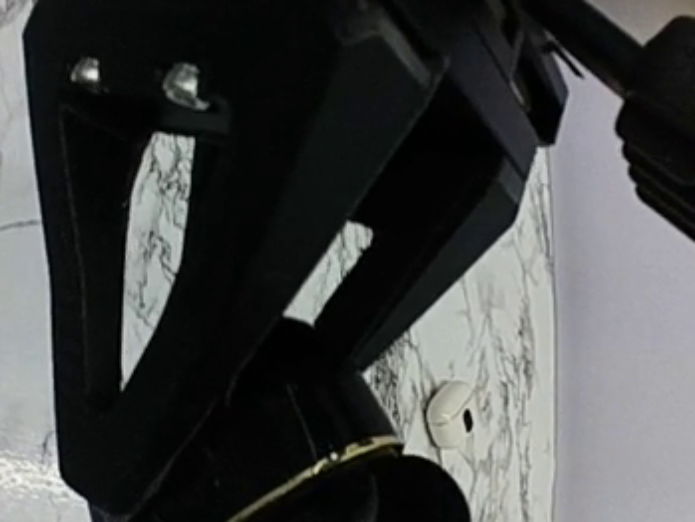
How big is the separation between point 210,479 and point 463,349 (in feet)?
1.628

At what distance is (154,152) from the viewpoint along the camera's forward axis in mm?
360

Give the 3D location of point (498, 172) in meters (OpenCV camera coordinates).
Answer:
(0.025, -0.014, 0.110)

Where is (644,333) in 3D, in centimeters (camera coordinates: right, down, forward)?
(31.9, 7.8, 69.1)

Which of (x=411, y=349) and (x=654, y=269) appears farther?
(x=654, y=269)

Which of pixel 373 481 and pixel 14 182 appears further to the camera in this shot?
pixel 14 182

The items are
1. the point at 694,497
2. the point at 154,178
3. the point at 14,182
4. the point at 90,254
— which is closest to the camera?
the point at 90,254

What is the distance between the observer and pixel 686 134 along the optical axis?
0.069 metres

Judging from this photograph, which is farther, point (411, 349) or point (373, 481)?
point (411, 349)

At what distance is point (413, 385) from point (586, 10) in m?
0.438

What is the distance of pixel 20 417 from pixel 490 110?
0.857 feet

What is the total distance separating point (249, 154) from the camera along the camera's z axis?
0.257ft

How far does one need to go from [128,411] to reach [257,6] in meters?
0.056

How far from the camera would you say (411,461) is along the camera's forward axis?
4.06 inches

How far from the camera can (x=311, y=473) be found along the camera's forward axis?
0.086 meters

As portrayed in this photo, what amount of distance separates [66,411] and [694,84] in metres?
0.096

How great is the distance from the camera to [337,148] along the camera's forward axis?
7.8cm

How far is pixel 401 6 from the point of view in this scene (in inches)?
2.91

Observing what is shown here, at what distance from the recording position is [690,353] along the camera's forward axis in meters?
0.653

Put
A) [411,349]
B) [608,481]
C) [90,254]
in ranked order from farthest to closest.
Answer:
[608,481]
[411,349]
[90,254]

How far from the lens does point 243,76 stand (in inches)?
3.06

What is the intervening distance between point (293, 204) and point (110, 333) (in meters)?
0.041

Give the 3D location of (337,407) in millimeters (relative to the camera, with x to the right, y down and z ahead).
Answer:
(-1, 20, 93)
